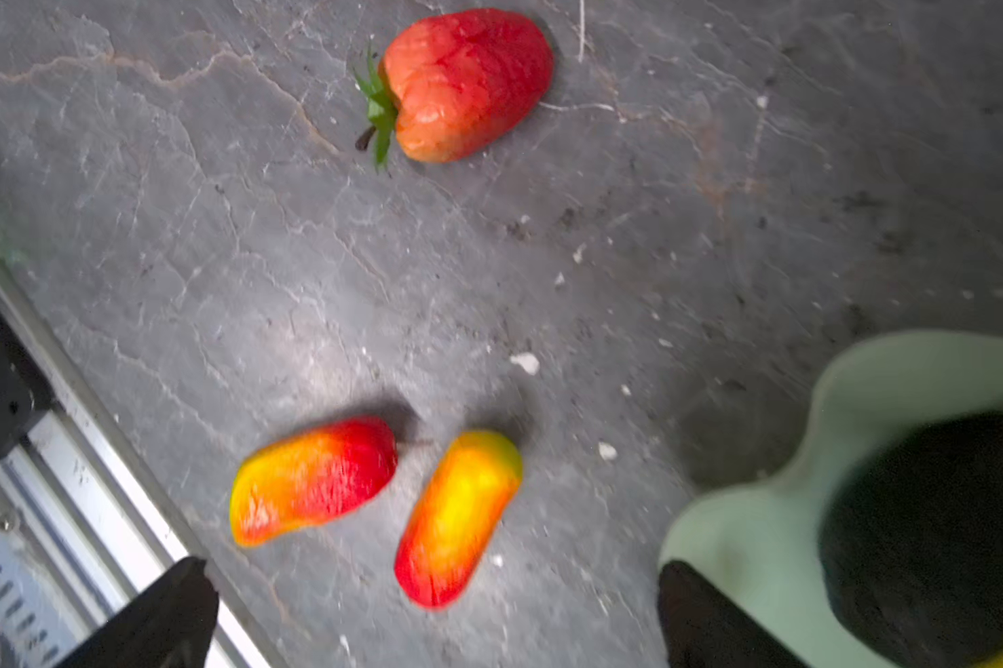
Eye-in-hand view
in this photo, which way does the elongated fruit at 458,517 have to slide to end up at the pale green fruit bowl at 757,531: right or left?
Right

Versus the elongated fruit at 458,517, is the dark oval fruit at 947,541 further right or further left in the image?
Right

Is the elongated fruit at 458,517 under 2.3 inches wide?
Yes

